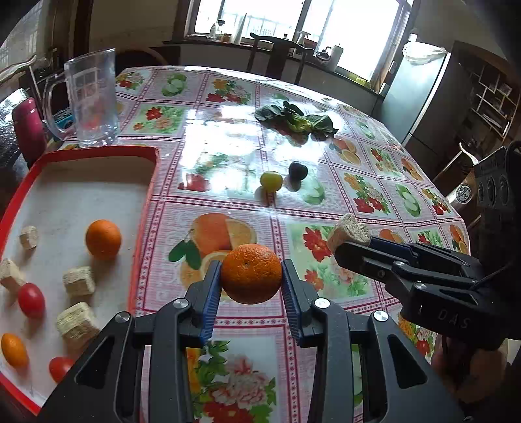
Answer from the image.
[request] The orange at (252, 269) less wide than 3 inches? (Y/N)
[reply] Y
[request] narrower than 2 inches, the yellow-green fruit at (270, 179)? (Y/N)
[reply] Y
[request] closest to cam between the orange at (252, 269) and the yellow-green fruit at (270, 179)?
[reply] the orange
